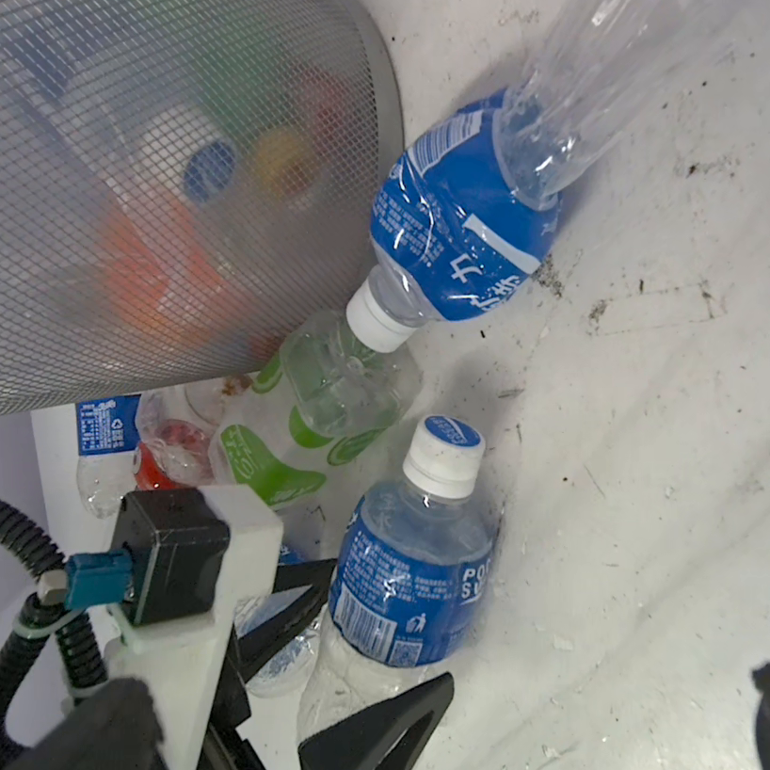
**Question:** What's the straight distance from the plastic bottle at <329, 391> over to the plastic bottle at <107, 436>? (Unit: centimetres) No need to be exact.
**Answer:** 29 centimetres

